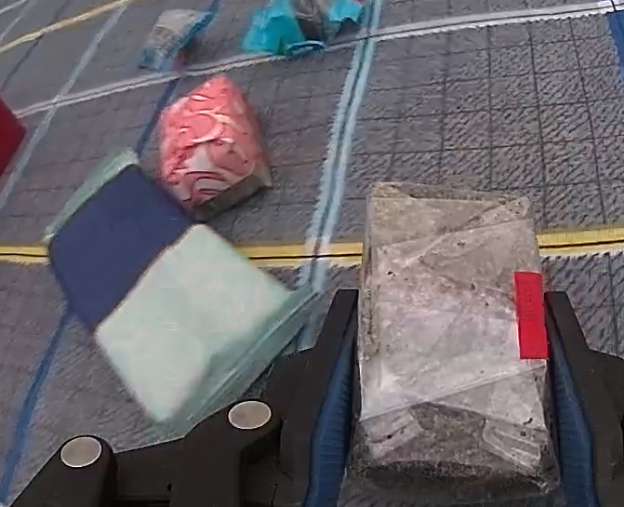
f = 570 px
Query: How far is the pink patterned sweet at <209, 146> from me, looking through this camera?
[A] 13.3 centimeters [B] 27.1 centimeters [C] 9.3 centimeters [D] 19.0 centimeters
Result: D
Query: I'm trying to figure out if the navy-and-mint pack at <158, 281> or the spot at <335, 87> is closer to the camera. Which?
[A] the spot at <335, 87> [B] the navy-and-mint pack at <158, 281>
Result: B
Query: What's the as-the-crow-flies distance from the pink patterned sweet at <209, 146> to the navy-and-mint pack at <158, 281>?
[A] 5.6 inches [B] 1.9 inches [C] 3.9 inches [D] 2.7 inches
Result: B
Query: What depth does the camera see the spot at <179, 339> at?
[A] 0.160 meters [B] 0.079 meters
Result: A
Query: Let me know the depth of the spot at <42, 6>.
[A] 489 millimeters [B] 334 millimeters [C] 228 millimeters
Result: A
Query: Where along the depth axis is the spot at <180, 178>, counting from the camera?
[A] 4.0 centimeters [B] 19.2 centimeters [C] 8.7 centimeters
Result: B
